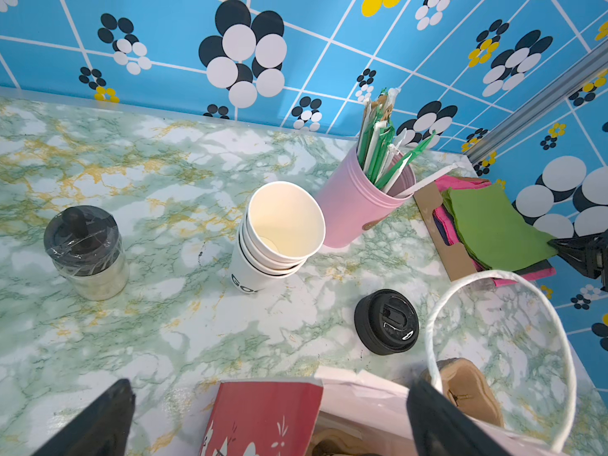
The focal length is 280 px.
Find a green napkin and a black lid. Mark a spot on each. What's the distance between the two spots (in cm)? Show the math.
Green napkin: pixel (503, 242), depth: about 58.0 cm
Black lid: pixel (386, 318), depth: about 41.7 cm
Gap in the image plane: about 32.5 cm
Depth gap = 58.0 - 41.7 = 16.3 cm
Total distance = sqrt(gap in the image plane^2 + depth gap^2) = sqrt(32.5^2 + 16.3^2) = 36.4 cm
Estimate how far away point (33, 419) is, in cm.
28.4
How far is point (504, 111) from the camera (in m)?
0.73
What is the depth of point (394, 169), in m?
0.35
